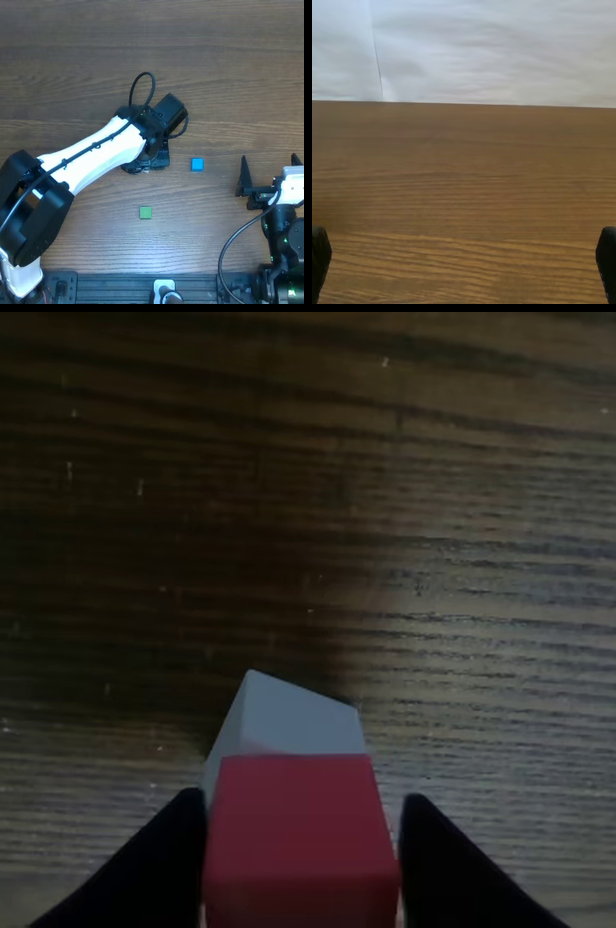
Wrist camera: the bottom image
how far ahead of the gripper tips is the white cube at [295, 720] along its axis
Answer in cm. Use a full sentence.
Counting only the direction the gripper points, the white cube at [295, 720] is ahead of the jaw tips by 2 centimetres.

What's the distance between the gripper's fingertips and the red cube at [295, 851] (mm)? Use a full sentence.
The red cube at [295, 851] sits 23 millimetres from the gripper's fingertips.

